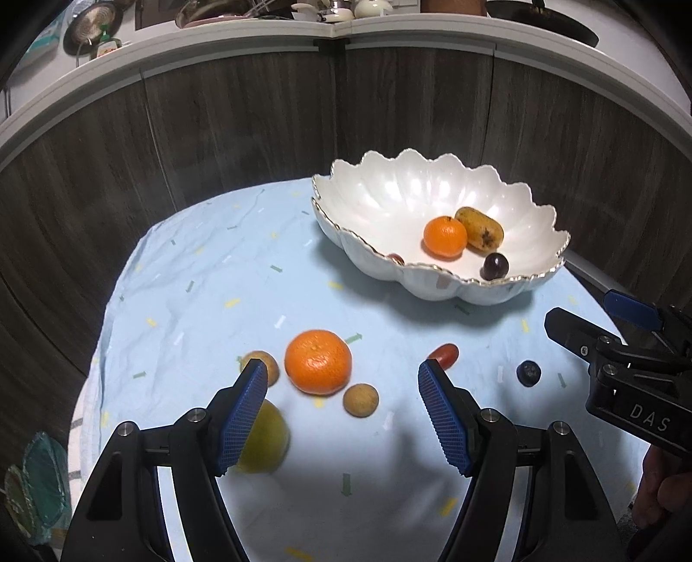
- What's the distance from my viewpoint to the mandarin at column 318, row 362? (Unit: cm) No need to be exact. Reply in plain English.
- The range from the camera to the mandarin at column 318, row 362 is 16 cm.
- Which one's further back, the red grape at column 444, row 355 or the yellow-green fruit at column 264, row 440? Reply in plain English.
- Of the red grape at column 444, row 355 and the yellow-green fruit at column 264, row 440, the more remote from the camera is the red grape.
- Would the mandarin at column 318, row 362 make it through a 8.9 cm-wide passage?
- yes
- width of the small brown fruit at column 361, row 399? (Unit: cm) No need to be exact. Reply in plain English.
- From the image, the width of the small brown fruit at column 361, row 399 is estimated at 2 cm.
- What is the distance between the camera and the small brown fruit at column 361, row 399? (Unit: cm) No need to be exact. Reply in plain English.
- The depth of the small brown fruit at column 361, row 399 is 16 cm.
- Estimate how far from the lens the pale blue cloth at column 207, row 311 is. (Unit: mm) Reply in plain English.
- Seen from the camera, the pale blue cloth at column 207, row 311 lies at a depth of 227 mm.
